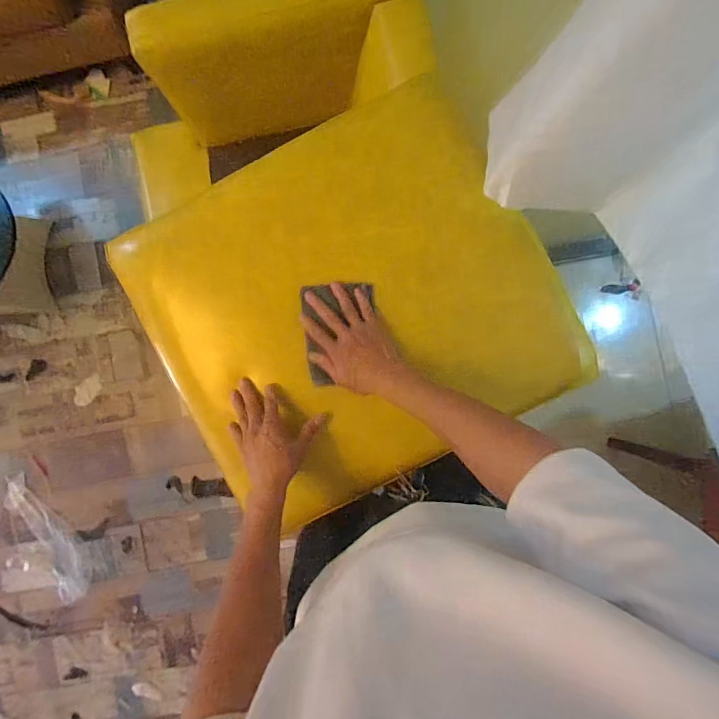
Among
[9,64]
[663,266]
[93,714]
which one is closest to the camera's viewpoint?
[663,266]

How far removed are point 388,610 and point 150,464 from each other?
1464 millimetres

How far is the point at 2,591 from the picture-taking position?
1528mm

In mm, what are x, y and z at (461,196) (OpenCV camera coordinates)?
(155, -255, 623)

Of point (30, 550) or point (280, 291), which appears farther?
point (30, 550)

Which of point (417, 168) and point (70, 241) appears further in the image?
point (70, 241)

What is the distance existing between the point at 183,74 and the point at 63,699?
221.6 cm

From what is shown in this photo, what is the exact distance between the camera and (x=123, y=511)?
1504mm

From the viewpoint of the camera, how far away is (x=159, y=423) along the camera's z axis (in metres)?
1.513

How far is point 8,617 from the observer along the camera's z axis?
5.117ft

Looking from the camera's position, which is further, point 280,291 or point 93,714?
point 93,714

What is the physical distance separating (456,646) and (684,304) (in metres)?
0.542

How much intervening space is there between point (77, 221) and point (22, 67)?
56.6 cm

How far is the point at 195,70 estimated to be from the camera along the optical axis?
36.95 inches

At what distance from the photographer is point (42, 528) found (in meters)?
1.496

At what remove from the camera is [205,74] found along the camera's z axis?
951mm

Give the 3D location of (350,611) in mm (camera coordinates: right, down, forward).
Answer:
(-9, 199, 337)

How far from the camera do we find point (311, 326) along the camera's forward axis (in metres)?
0.615

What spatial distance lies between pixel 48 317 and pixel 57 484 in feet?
2.042

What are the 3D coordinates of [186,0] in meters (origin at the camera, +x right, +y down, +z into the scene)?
(-0.377, -0.782, 0.827)

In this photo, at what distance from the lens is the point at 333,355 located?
1.982 ft

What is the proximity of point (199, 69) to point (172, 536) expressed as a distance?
1501 millimetres

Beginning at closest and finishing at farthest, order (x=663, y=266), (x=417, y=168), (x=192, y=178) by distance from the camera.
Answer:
(x=663, y=266)
(x=417, y=168)
(x=192, y=178)
